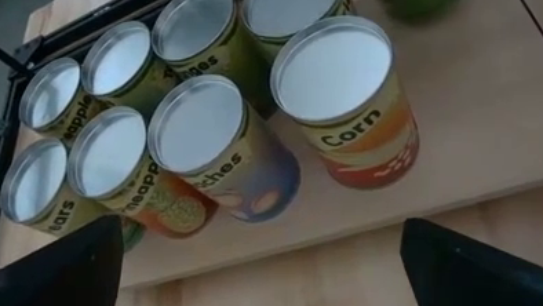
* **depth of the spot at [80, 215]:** 307 millimeters.
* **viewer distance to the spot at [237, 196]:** 281 millimeters.
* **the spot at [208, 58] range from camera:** 298 millimeters.
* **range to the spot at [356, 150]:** 264 millimeters.
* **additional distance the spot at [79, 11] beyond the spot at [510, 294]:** 599 millimeters.
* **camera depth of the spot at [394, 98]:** 248 millimeters.
